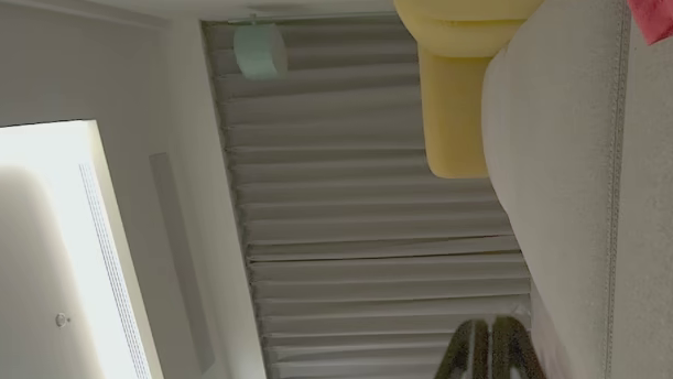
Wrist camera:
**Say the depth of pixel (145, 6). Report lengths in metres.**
Its depth is about 3.36 m.

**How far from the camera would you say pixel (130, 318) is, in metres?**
Looks like 3.41 m.

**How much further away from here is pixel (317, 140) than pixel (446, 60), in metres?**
Around 1.18 m deeper.

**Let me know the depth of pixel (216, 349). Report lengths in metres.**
I'd say 4.19 m.

